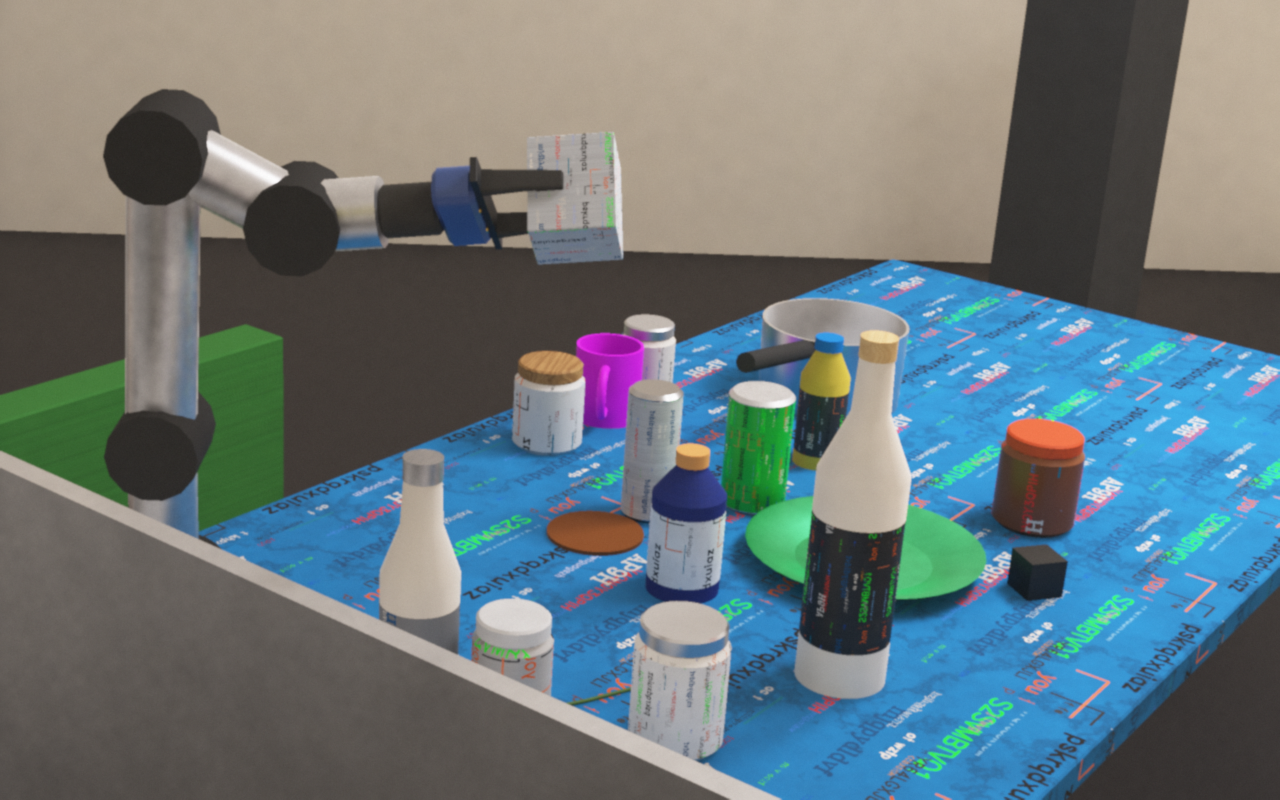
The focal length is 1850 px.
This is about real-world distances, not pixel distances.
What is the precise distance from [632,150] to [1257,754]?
2.869 m

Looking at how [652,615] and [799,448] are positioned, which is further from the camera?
[799,448]

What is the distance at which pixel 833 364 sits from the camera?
193.0 cm

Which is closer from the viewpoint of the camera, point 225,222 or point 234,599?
point 234,599

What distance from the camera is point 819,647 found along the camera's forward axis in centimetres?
150.6

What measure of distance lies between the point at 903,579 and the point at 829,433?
0.267m

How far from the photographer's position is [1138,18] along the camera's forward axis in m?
3.571

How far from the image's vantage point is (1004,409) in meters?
2.176

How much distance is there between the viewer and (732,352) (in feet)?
7.555

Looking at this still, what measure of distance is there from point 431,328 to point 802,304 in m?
2.557

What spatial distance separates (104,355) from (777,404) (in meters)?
2.886

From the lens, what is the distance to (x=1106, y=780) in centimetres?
286.9

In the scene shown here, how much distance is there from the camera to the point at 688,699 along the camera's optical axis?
1.379 meters

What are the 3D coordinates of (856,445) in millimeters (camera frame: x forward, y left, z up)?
(1452, -170, -36)

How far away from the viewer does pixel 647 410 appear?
176.4 cm

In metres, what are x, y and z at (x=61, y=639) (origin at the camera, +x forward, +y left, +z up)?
(1.448, 0.454, -0.188)

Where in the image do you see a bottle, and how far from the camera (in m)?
[686,530], 1.625 m

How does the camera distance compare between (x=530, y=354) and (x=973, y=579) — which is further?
(x=530, y=354)
